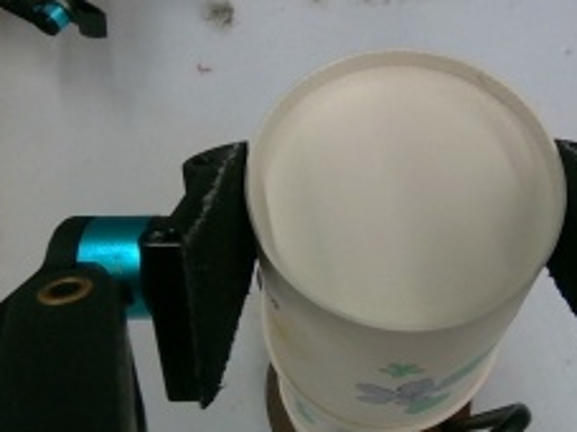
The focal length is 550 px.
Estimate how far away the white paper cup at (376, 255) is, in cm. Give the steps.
Real size: about 5.1 cm
Edges: (259, 271), (557, 232)
Size in pixels = sqrt((557 - 259)^2 + (271 - 232)^2) = 301 px
Distance = focal length * real size / size in pixels = 550 * 5.1 / 301 = 9.3 cm
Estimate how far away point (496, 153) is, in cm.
10.2
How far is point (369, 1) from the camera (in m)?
0.433
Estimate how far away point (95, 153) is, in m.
0.357
